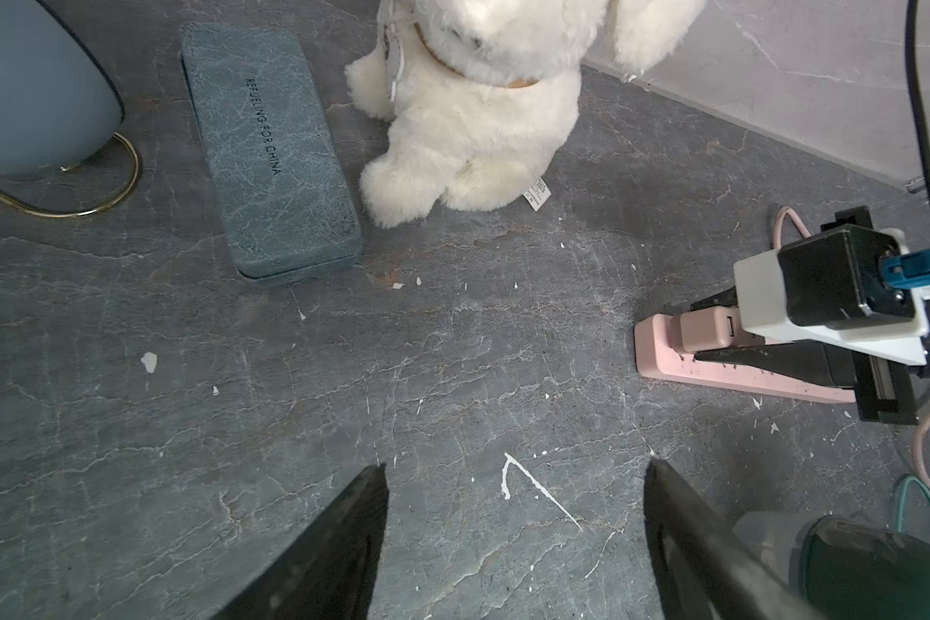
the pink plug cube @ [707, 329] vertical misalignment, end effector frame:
0.053 metres down
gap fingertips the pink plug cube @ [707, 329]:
0.206 metres
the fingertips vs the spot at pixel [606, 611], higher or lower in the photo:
higher
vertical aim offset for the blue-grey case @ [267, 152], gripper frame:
0.056 metres up
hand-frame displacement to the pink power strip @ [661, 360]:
0.110 metres right, 0.084 metres down, 0.156 metres forward
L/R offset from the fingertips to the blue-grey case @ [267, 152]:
0.145 metres left
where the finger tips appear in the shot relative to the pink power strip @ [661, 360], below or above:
below
